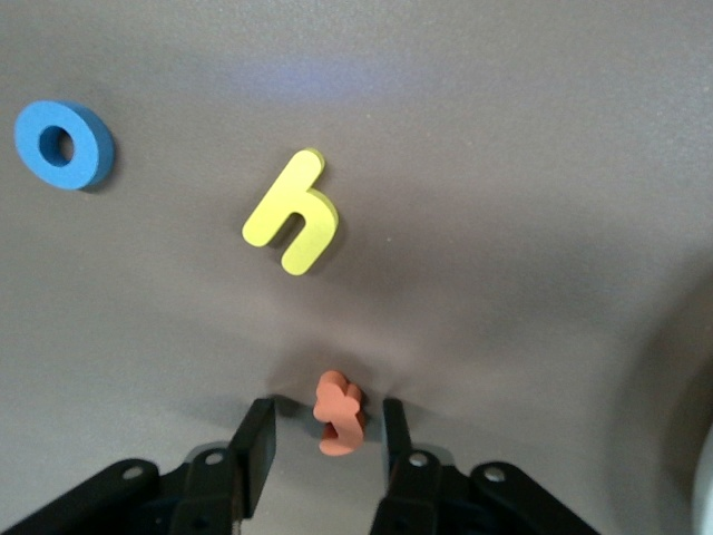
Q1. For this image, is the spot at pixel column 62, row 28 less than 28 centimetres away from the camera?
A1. Yes

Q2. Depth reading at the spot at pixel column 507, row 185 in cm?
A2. 12.6 centimetres

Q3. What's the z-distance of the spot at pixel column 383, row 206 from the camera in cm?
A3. 13.1 centimetres

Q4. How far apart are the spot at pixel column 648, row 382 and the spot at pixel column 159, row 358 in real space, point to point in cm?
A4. 17.0 centimetres

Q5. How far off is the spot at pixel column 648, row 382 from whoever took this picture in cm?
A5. 14.3 centimetres

